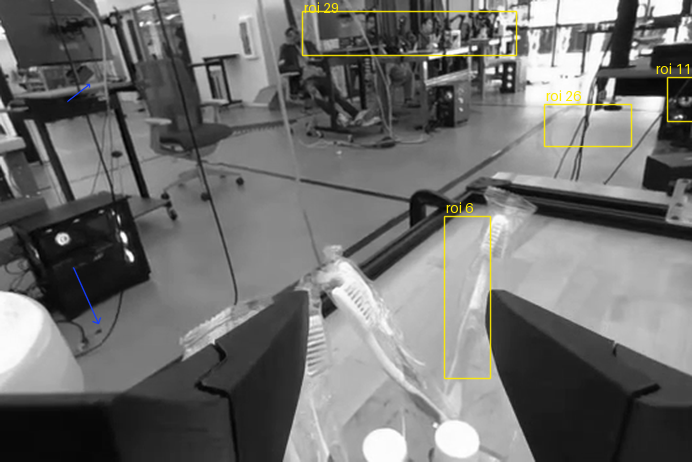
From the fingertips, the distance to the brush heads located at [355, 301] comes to 4.3 inches.
